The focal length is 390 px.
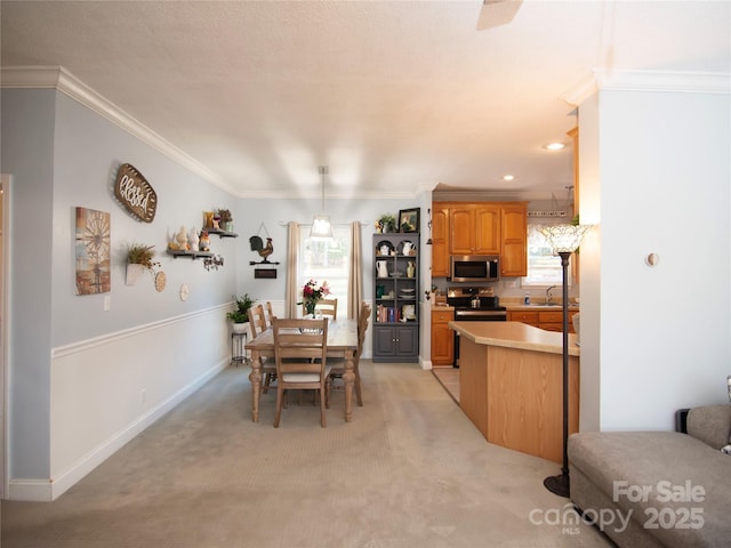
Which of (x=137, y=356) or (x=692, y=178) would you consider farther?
(x=137, y=356)

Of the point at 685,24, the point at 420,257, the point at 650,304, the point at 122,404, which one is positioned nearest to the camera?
the point at 685,24

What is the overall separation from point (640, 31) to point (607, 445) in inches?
82.8

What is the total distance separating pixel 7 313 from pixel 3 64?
144 centimetres

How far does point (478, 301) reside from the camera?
5.69m

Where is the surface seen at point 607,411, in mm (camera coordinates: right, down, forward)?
(1467, 836, 2350)

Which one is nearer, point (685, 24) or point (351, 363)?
point (685, 24)

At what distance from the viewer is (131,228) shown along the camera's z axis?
315cm

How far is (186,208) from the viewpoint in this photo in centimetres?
418

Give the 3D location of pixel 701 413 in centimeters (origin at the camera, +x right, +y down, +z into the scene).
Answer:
(188, 78, 216)

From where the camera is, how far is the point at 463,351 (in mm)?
3787

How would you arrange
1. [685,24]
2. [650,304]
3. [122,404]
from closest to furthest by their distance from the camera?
[685,24] < [650,304] < [122,404]

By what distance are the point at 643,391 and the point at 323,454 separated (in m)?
2.16

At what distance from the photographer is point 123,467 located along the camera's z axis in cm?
267

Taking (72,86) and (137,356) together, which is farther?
(137,356)

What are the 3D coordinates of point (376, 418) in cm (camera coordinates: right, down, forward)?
(10, 134, 360)

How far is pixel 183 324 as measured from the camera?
4.07m

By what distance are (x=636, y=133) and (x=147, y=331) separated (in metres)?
3.93

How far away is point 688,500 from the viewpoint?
157 cm

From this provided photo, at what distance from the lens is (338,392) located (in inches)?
175

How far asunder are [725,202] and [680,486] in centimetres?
174

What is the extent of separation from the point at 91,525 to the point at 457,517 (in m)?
1.97

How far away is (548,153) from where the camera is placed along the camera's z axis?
3902 millimetres
